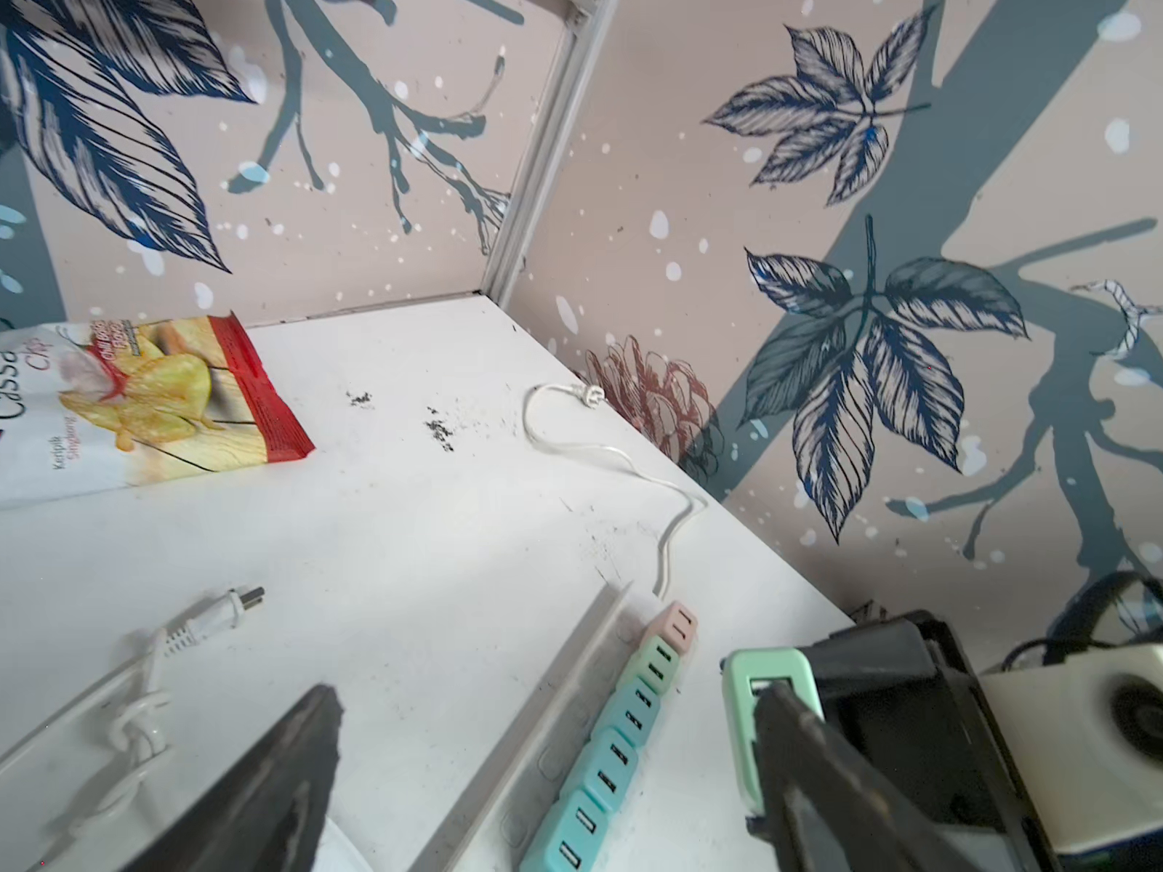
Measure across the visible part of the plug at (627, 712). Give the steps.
Real size ≈ 3.3 cm
Opposite edges: (607, 702), (653, 725)
Size in the image = √((653 - 607)² + (725 - 702)²) = 51 px
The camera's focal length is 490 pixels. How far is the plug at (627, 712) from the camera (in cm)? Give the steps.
Distance = focal length · real size / size in the image = 490 · 3.3 / 51 = 31.7 cm
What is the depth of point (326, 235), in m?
0.596
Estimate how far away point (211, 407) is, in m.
0.423
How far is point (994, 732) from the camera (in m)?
0.183
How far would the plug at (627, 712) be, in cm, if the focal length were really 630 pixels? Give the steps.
Distance = focal length · real size / size in the image = 630 · 3.3 / 51 = 40.8 cm
